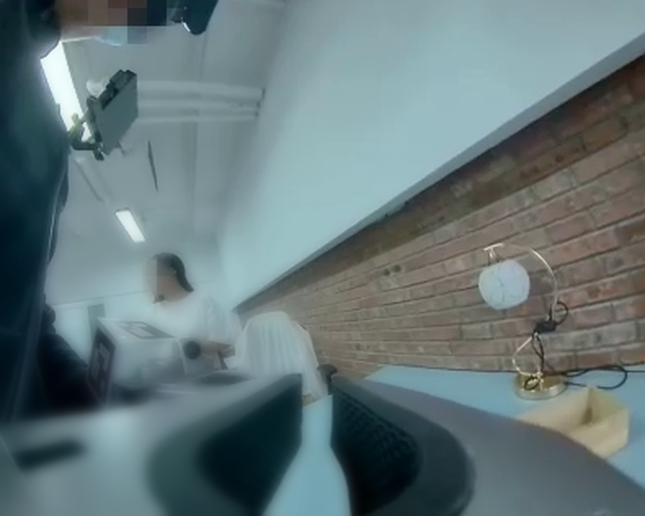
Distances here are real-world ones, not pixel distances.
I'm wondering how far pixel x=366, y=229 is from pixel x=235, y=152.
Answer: Approximately 215.5 cm.
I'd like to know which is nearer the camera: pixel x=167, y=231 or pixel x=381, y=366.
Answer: Pixel x=381, y=366, by the look of it.
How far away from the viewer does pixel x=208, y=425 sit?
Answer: Close to 6.3 cm.
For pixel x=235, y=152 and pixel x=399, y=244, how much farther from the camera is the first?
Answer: My estimate is 160.1 cm.
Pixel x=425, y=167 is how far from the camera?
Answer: The depth is 69.5 cm.
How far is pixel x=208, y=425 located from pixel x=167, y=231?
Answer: About 518.0 cm.
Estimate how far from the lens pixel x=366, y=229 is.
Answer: About 117.1 cm from the camera.
